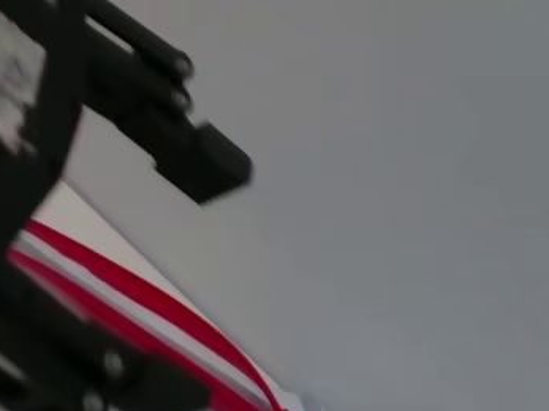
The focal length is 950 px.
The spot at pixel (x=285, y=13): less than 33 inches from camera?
yes
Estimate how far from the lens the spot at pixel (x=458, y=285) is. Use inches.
about 17.1 inches
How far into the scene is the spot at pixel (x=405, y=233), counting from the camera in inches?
about 17.6 inches
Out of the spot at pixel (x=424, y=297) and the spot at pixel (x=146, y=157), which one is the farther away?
the spot at pixel (x=146, y=157)
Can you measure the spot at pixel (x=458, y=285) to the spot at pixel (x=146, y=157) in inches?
about 7.7 inches
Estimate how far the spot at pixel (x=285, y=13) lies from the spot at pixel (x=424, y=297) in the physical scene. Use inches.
about 6.1 inches
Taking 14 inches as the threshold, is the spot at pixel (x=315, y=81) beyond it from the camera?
yes
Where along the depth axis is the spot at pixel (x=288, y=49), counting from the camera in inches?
about 18.7 inches
